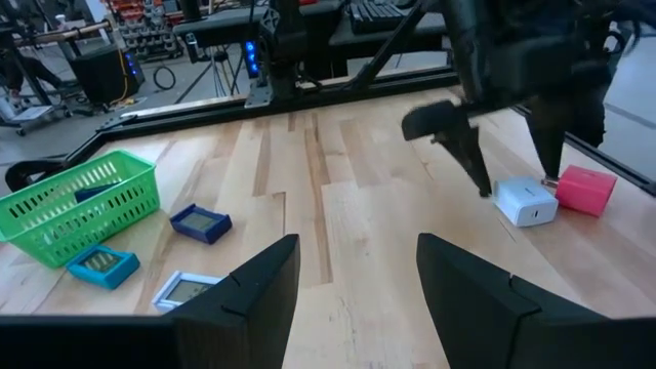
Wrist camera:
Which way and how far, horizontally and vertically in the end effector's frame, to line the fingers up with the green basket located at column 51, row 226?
28.6 centimetres to the left, 9.1 centimetres down.
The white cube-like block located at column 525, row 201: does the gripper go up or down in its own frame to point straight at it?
Down.
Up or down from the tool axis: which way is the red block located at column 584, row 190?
Down.
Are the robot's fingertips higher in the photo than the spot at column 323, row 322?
Yes.
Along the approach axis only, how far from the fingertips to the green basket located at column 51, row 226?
19.3 centimetres.
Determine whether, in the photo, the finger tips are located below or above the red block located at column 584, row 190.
Below.
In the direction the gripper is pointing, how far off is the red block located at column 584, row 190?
17.9 centimetres.
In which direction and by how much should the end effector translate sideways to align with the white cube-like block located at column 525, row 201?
16.1 centimetres to the right.
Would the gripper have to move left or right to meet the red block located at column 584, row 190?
Right.
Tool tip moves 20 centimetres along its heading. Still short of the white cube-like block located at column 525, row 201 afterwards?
No.
